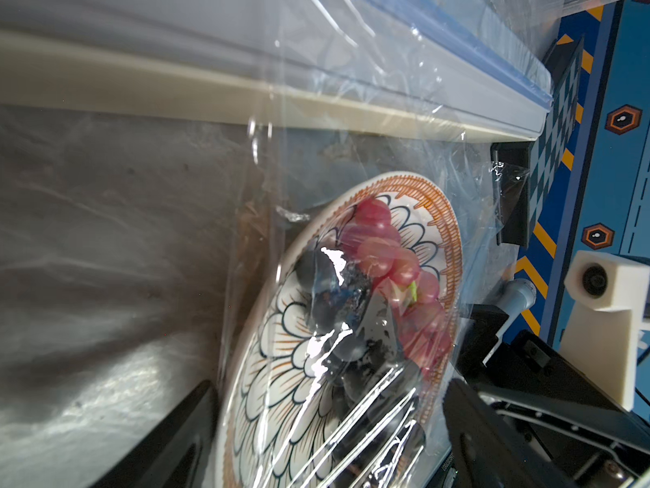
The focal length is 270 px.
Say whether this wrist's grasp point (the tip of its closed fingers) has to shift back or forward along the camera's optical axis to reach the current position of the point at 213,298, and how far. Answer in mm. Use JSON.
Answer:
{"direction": "forward", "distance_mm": 25}

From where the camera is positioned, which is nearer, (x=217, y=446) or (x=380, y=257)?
(x=217, y=446)

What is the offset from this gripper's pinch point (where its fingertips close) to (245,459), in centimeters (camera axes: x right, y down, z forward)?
(-3.5, 3.2, 1.6)

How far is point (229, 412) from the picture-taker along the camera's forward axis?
95 millimetres

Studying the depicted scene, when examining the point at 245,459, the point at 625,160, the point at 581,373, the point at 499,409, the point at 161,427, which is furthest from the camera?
the point at 625,160

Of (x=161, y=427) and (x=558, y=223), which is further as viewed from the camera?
(x=558, y=223)

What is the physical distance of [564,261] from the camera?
533mm

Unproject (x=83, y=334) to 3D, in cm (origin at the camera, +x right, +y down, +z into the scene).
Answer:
(-8.0, 2.8, 9.4)

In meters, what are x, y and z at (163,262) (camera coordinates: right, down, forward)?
(-0.061, 0.007, 0.106)

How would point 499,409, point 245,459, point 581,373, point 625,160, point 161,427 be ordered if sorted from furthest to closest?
1. point 625,160
2. point 581,373
3. point 499,409
4. point 245,459
5. point 161,427

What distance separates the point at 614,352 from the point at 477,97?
0.17 metres

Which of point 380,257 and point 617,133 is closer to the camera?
point 380,257

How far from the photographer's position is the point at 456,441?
0.09m

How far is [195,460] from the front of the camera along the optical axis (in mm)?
83

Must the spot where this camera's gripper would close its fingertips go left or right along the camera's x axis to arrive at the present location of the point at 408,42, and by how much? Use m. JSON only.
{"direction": "right", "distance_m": 0.022}

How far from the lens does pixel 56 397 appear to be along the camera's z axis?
0.09 meters

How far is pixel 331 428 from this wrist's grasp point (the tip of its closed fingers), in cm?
6.8

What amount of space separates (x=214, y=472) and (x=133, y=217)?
0.09 m

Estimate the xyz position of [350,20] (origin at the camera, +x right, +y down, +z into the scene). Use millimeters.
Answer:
(6, -51, 66)

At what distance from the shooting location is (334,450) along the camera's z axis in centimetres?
14.7

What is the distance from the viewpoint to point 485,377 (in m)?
0.23

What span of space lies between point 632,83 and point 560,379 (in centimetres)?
57.6

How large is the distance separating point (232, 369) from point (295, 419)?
5.7 cm

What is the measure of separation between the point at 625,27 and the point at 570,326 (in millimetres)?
598

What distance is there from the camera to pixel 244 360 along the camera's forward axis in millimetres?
99

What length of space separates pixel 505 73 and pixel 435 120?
69mm

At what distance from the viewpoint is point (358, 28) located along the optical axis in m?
0.07
